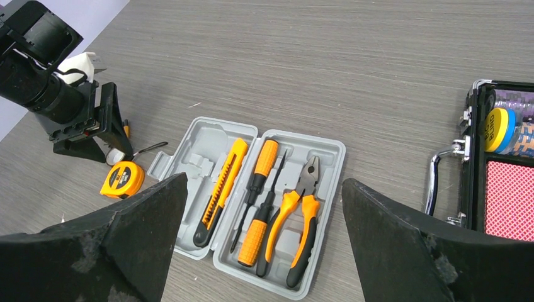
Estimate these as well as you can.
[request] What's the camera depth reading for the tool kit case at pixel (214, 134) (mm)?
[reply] 448 mm
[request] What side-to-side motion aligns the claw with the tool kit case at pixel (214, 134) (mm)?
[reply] left 87 mm
